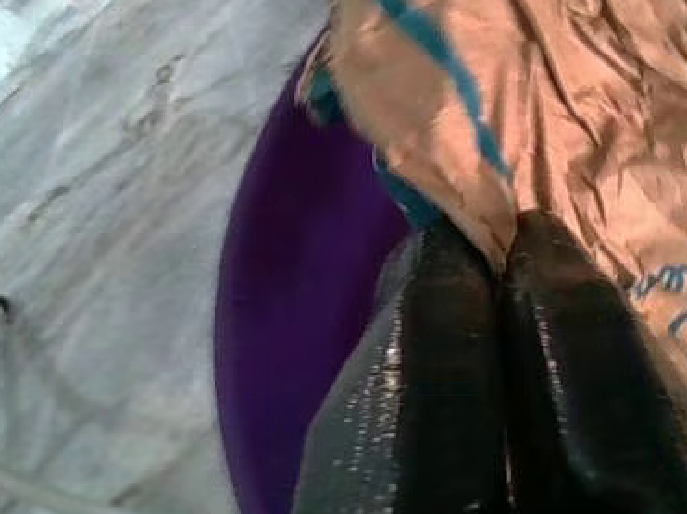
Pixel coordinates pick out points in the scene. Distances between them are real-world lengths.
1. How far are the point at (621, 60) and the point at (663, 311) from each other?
43mm.
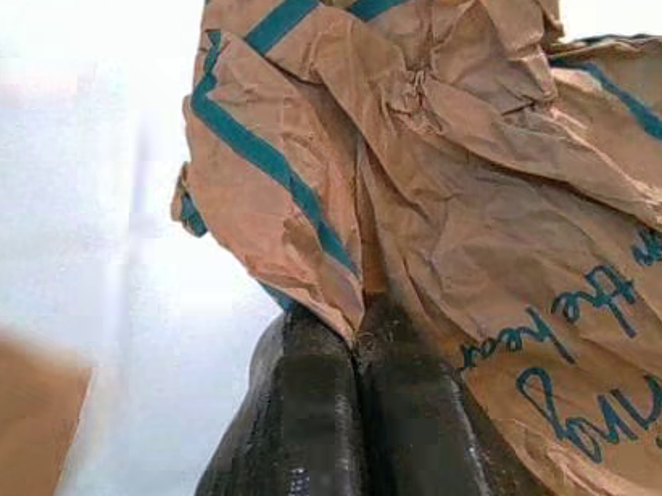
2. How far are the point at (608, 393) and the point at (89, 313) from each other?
131mm.
